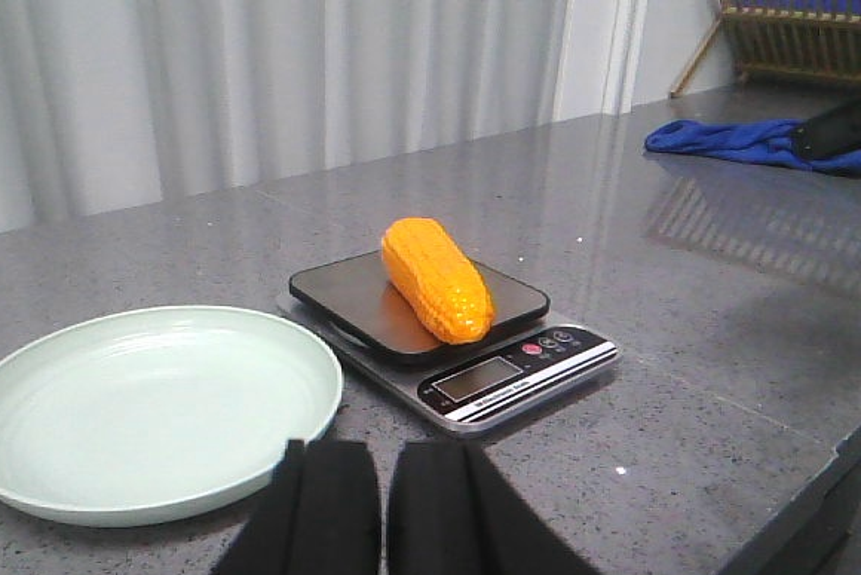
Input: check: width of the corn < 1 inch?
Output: nope
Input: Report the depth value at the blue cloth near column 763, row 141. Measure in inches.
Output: approximately 36.9 inches
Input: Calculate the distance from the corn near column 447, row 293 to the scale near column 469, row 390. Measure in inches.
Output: approximately 2.2 inches
